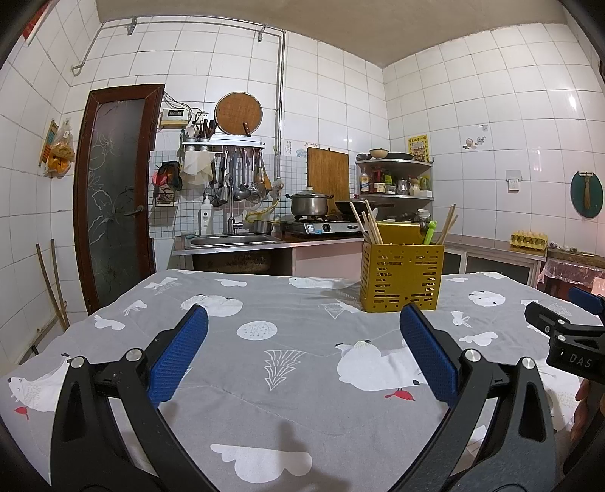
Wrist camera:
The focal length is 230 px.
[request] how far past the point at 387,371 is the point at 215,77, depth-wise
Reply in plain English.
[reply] Roughly 45.6in farther from the camera.
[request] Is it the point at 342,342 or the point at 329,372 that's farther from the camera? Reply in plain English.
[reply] Probably the point at 342,342.
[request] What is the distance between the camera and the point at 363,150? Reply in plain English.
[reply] The camera is 85.2in from the point at 363,150.
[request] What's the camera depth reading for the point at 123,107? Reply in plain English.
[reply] The depth is 43.7in.
